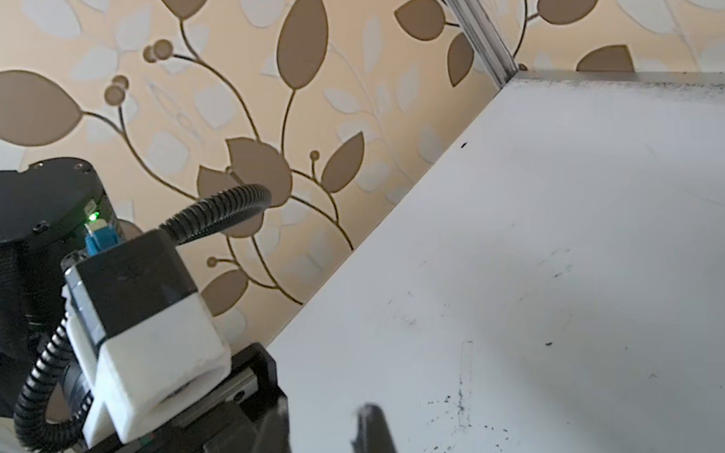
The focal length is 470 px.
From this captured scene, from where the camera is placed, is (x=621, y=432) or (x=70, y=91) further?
(x=70, y=91)

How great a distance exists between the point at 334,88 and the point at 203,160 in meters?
0.239

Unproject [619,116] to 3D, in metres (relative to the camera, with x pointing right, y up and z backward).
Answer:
(0.314, 0.132, -0.606)

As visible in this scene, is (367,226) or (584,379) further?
(367,226)

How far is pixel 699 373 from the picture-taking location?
387mm

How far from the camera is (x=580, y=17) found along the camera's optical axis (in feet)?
2.161

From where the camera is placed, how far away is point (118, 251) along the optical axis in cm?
13.5

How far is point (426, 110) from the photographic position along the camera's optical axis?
0.845 meters

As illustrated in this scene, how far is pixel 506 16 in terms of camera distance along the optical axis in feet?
2.520

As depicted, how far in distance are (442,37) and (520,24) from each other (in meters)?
0.128

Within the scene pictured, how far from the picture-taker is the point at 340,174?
809 millimetres

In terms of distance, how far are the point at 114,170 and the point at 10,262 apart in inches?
20.63

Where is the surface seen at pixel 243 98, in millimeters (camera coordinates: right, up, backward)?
(-185, 188, -703)

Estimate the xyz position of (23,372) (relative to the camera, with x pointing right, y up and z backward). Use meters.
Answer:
(-0.170, -0.068, -0.230)

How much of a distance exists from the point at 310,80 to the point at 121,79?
0.285 meters

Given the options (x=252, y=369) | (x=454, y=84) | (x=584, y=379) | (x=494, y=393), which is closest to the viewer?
(x=252, y=369)

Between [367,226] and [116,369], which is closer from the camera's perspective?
[116,369]

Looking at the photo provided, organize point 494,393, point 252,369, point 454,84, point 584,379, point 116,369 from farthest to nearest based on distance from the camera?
point 454,84
point 494,393
point 584,379
point 252,369
point 116,369

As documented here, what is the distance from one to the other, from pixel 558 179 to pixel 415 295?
0.220 m

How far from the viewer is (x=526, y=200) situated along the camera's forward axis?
608 millimetres

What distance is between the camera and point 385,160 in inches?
32.99

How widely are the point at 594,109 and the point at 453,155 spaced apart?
0.209 meters

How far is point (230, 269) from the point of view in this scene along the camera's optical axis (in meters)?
0.772
